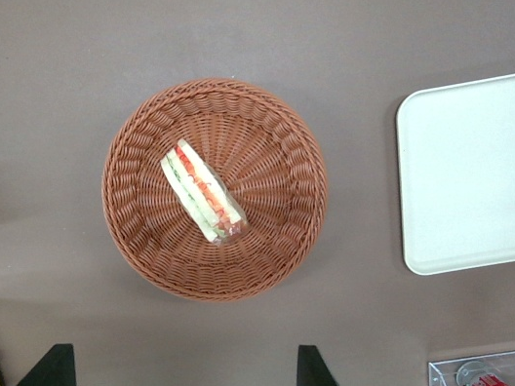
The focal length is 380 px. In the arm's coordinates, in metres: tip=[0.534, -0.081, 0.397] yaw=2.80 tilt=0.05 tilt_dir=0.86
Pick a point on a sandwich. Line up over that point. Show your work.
Sandwich: at (203, 191)
Going straight down, the gripper lands at: (209, 224)
Error right in the image ≈ -0.008 m
Error up in the image ≈ 0.033 m
Image right, in the arm's axes = (cos(yaw), sin(yaw)) = (cos(2.80), sin(2.80)) = (-0.942, 0.335)
Image up, in the arm's axes = (-sin(yaw), cos(yaw)) = (-0.335, -0.942)
Move = error right × image right + error up × image up = -0.008 × (-0.942, 0.335) + 0.033 × (-0.335, -0.942) = (-0.004, -0.034) m
Goal = tip + move = (0.534, -0.081) + (-0.004, -0.034) = (0.530, -0.115) m
Distance to move = √((-0.004)² + (-0.034)²) = 0.034 m
Already lined up (within 0.02 m)? 0.034 ≥ 0.02, so no
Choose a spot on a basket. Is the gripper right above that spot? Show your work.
Basket: at (284, 221)
Going straight down, the gripper lands at: (209, 224)
Error right in the image ≈ 0.104 m
Error up in the image ≈ -0.020 m
Image right, in the arm's axes = (cos(yaw), sin(yaw)) = (cos(2.80), sin(2.80)) = (-0.942, 0.335)
Image up, in the arm's axes = (-sin(yaw), cos(yaw)) = (-0.335, -0.942)
Move = error right × image right + error up × image up = 0.104 × (-0.942, 0.335) + (-0.020) × (-0.335, -0.942) = (-0.091, 0.054) m
Goal = tip + move = (0.534, -0.081) + (-0.091, 0.054) = (0.443, -0.027) m
Distance to move = √((-0.091)² + 0.054²) = 0.106 m
Lined up (within 0.02 m)? 0.106 ≥ 0.02, so no
